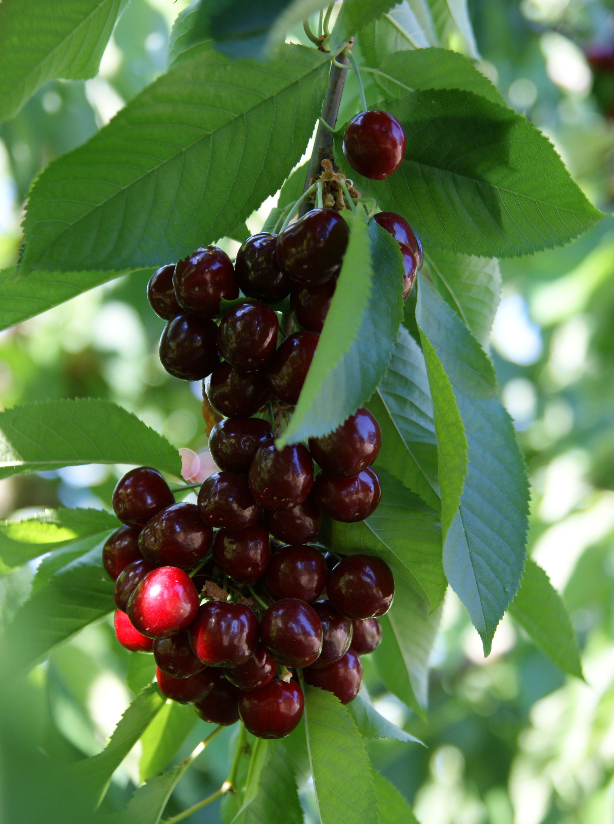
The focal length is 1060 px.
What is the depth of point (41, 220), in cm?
35.1
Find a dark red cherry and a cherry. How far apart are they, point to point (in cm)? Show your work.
Dark red cherry: pixel (314, 246), depth ≈ 35.2 cm
Cherry: pixel (205, 281), depth ≈ 38.2 cm
Gap in the image plane ≈ 4.0 cm
Depth gap = 38.2 - 35.2 = 3.0 cm
Straight-line distance = √(gap in the image plane² + depth gap²) = √(4.0² + 3.0²) = 5.0 cm
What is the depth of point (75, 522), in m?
0.46
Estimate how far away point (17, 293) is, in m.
0.42
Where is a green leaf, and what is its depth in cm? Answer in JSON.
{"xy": [488, 471], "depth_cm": 39.8}
